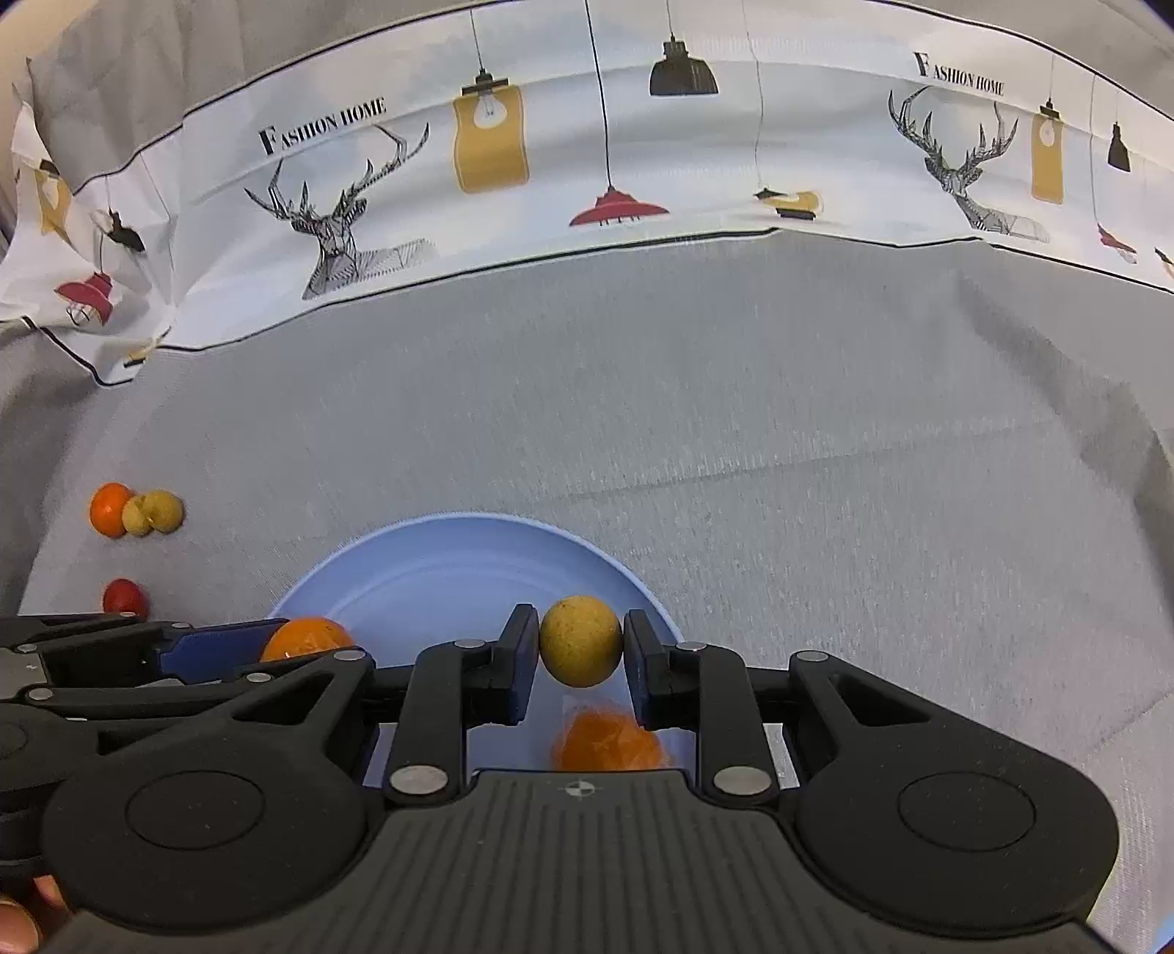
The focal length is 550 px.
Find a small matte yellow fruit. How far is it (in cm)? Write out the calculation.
Pixel: (580, 641)
Opposite edges: (580, 595), (580, 687)
Apparent span = 687 - 595 = 92 px
Actual span: about 2.3 cm
Distance = focal length * actual span / apparent span = 550 * 2.3 / 92 = 13.8 cm
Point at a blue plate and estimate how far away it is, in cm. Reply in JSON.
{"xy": [438, 577], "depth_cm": 23.9}
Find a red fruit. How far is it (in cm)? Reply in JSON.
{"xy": [124, 597], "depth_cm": 23.8}
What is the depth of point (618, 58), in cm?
36.0
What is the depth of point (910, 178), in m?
0.410
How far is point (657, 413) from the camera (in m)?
0.291
